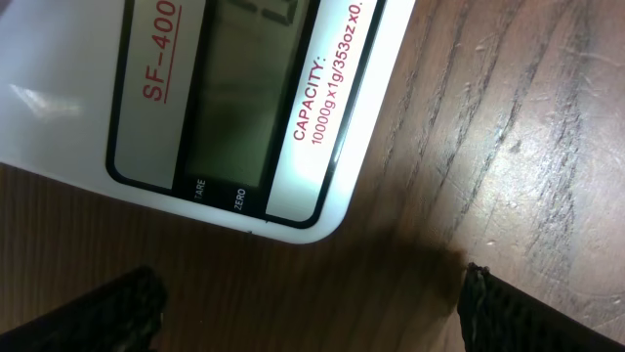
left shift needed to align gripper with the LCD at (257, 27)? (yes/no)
yes
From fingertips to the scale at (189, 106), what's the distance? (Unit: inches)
2.4
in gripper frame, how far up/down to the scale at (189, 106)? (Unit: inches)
2.1 up
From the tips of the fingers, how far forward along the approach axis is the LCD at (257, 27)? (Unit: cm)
1.0
